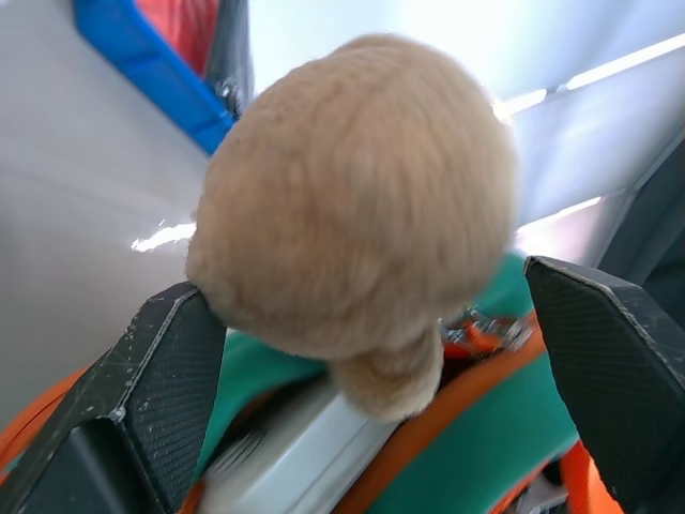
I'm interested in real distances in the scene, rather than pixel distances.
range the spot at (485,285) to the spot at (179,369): 62 mm
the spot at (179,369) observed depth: 72 mm
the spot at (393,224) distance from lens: 77 mm
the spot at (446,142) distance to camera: 79 mm
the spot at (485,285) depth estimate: 89 mm
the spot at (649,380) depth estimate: 63 mm
